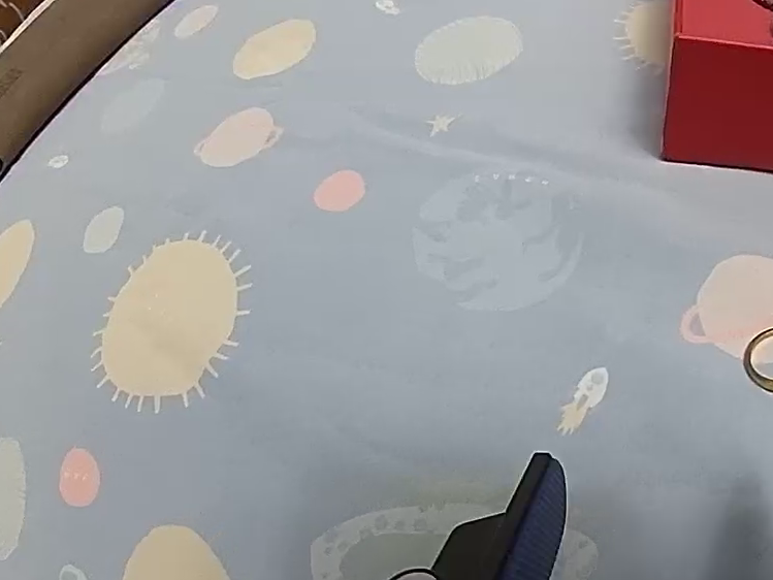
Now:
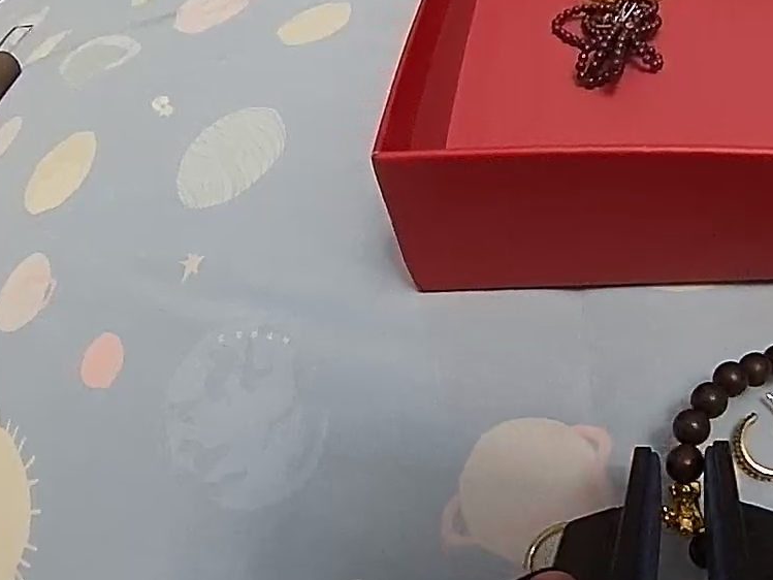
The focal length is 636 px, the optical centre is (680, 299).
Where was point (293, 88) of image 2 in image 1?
[524, 7]
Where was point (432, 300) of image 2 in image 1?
[673, 167]
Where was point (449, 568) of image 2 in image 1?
[686, 360]
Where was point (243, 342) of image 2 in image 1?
[497, 183]
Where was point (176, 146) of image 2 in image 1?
[410, 37]
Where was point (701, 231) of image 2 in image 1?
out of view
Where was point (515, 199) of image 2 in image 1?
[770, 88]
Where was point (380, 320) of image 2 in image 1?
[628, 178]
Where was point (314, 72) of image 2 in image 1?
out of view
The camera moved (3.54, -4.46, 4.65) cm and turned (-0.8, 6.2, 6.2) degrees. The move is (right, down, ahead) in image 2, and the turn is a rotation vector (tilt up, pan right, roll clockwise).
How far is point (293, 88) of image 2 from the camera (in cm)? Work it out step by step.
Match in image 1: (524, 7)
Lens distortion: too large to triangulate
Depth ≈ 19.9 cm
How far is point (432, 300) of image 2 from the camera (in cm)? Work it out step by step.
Match in image 1: (673, 167)
Lens distortion: too large to triangulate
Depth ≈ 15.8 cm
